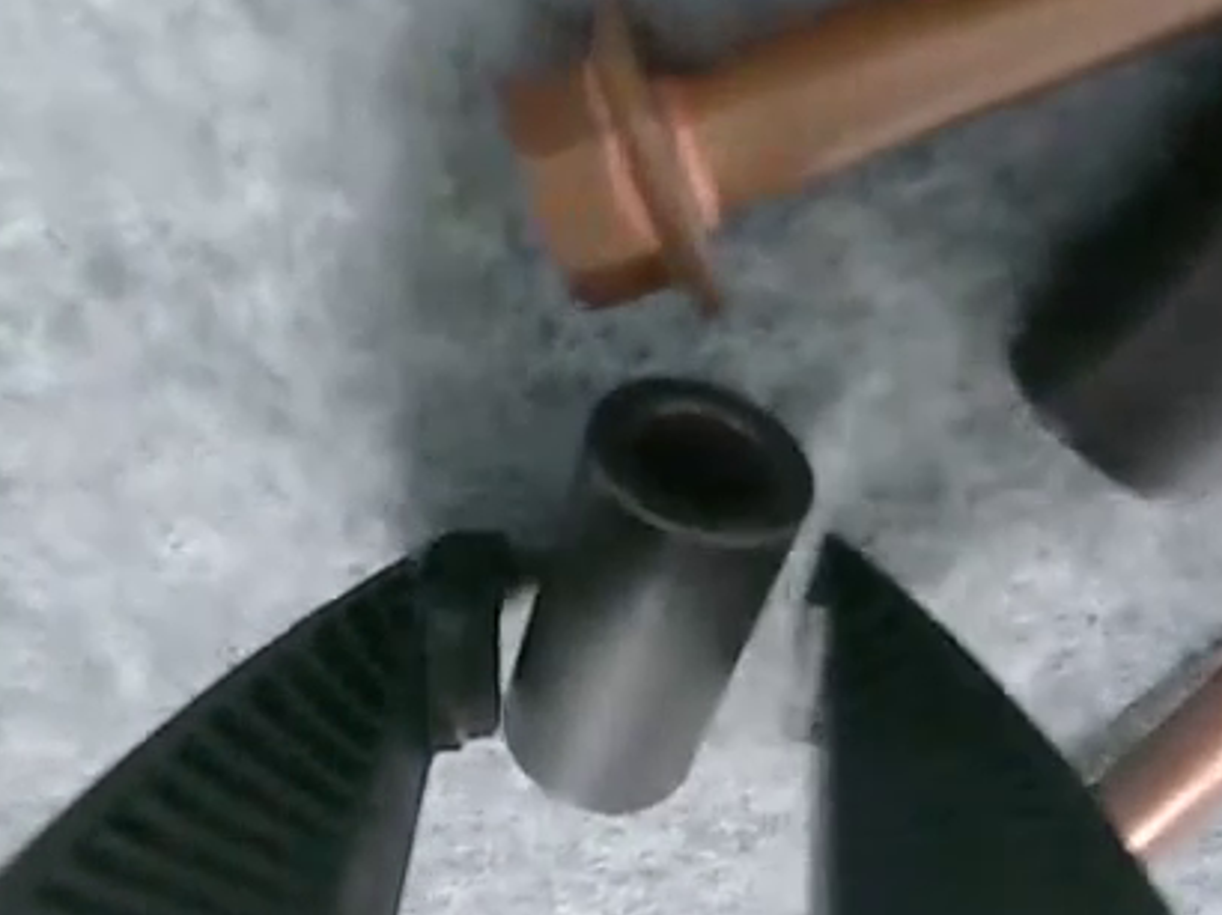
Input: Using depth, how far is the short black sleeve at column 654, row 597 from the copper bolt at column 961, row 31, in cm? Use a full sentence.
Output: A straight line from the short black sleeve at column 654, row 597 to the copper bolt at column 961, row 31 would be 4.6 centimetres long.
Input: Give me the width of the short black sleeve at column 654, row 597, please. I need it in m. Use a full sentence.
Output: The physical width of the short black sleeve at column 654, row 597 comes out to 0.017 metres.
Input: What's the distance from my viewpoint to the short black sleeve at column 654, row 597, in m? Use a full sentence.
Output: The z-distance from the camera to the short black sleeve at column 654, row 597 is 0.100 metres.
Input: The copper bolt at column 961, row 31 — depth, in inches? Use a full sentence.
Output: Measured from the camera, the copper bolt at column 961, row 31 is 3.2 inches away.
